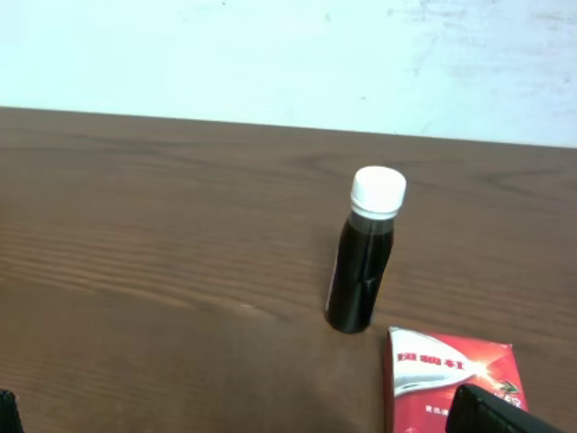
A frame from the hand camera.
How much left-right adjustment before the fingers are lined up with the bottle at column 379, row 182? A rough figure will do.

right 88 millimeters

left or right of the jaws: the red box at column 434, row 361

right

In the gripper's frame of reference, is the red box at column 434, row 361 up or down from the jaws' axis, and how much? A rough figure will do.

down 98 millimeters

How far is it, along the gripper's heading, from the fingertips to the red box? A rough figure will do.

133 millimeters

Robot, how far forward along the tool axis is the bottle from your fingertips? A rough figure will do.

173 millimeters

